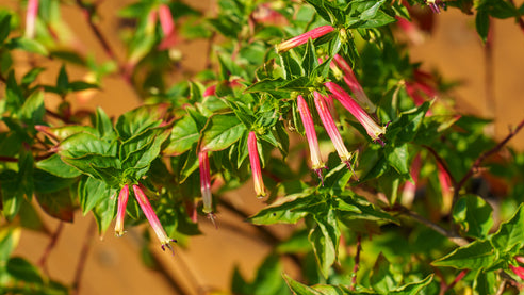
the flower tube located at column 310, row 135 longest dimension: 2.3 centimeters
